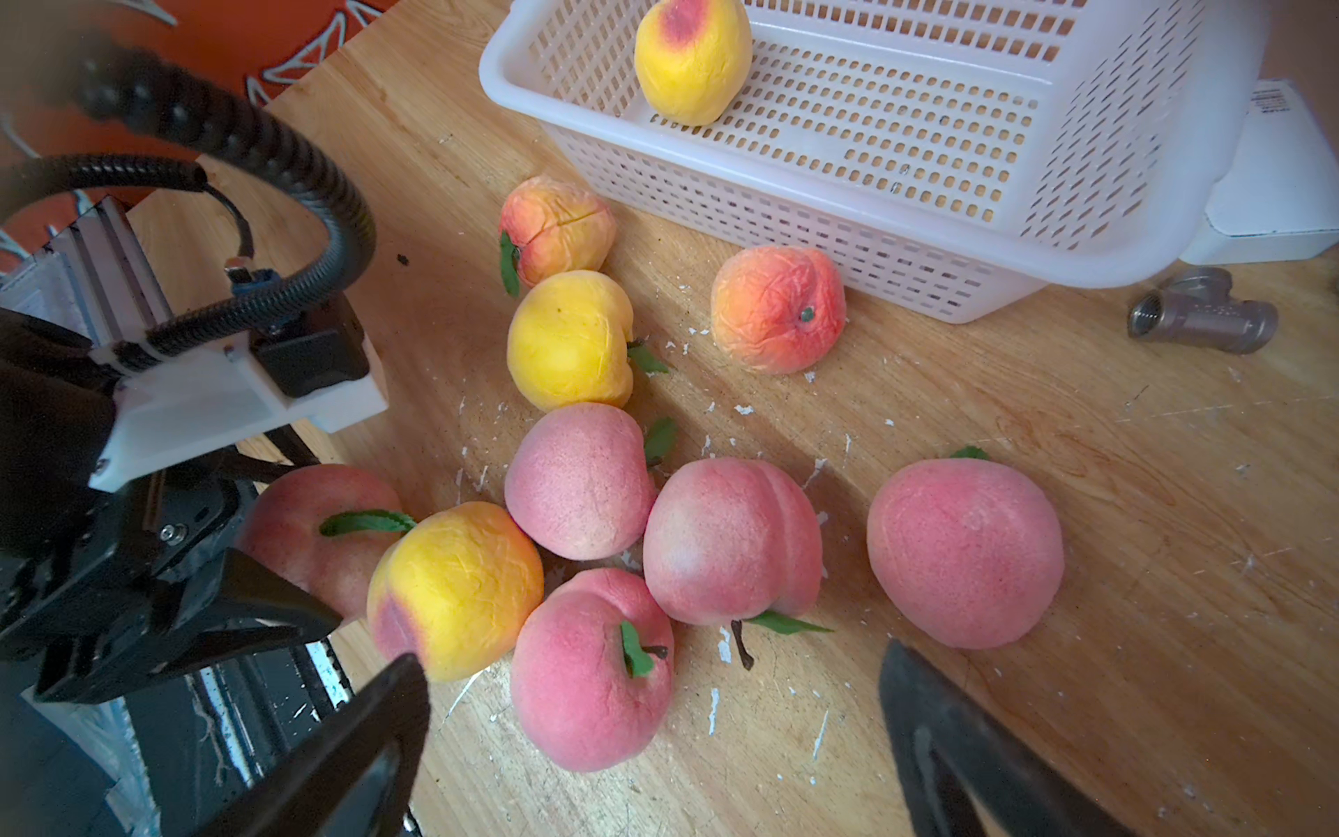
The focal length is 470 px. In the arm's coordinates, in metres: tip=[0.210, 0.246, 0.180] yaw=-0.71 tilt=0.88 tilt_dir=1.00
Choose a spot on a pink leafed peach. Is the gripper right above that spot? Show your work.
Pink leafed peach: pixel (590, 667)
Going straight down, the gripper lands at: (710, 646)
Offset right in the image ≈ -0.043 m
Offset up in the image ≈ -0.005 m
Image right, in the arm's axes = (cos(yaw), sin(yaw)) = (cos(-0.71), sin(-0.71)) = (0.758, -0.652)
Image up, in the arm's axes = (-sin(yaw), cos(yaw)) = (0.652, 0.758)
Move = offset right · image right + offset up · image up = -0.043 · (0.758, -0.652) + (-0.005) · (0.652, 0.758) = (-0.036, 0.024) m
New position = tip + move = (0.210, 0.246) + (-0.036, 0.024) = (0.174, 0.270) m
Length of the move = √((-0.036)² + 0.024²) = 0.043 m
Lined up (within 0.02 m)? 0.043 ≥ 0.02, so no
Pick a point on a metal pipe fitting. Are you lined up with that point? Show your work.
Metal pipe fitting: pixel (1204, 319)
Going straight down, the gripper lands at: (710, 646)
Offset right in the image ≈ 0.258 m
Offset up in the image ≈ 0.144 m
Image right, in the arm's axes = (cos(yaw), sin(yaw)) = (cos(-0.71), sin(-0.71)) = (0.758, -0.652)
Image up, in the arm's axes = (-sin(yaw), cos(yaw)) = (0.652, 0.758)
Move = offset right · image right + offset up · image up = 0.258 · (0.758, -0.652) + 0.144 · (0.652, 0.758) = (0.289, -0.059) m
New position = tip + move = (0.210, 0.246) + (0.289, -0.059) = (0.499, 0.187) m
Length of the move = √(0.289² + (-0.059)²) = 0.295 m
Lined up (within 0.02 m)? 0.295 ≥ 0.02, so no
